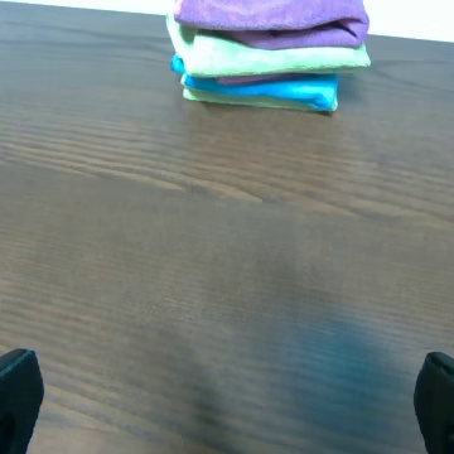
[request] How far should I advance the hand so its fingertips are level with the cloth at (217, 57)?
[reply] 302 millimeters.
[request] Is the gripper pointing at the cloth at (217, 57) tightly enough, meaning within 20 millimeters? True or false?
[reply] False.
